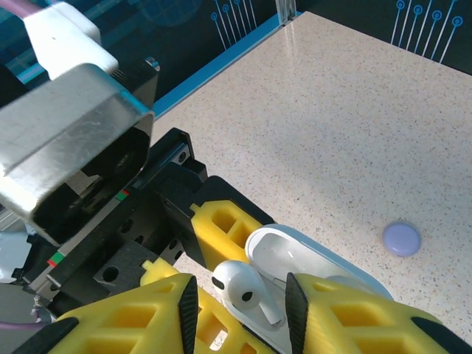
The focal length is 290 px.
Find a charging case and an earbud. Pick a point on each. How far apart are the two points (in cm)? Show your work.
Charging case: at (277, 250), depth ≈ 11.1 cm
Earbud: at (237, 280), depth ≈ 9.6 cm
Offset in the image plane ≈ 1.7 cm
Depth offset = 11.1 - 9.6 = 1.5 cm
Straight-line distance = √(offset in the image plane² + depth offset²) = √(1.7² + 1.5²) = 2.3 cm
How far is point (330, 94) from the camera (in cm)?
60.3
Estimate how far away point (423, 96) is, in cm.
54.1
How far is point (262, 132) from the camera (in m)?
0.599
